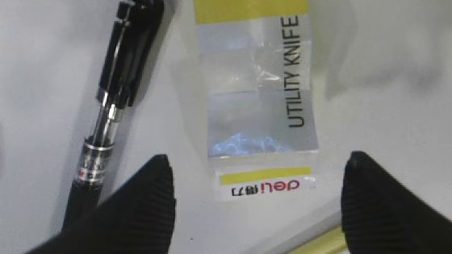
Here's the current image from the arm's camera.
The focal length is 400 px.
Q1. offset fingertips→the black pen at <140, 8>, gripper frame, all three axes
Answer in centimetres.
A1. Left 4.1 cm, up 3.7 cm and forward 4.5 cm.

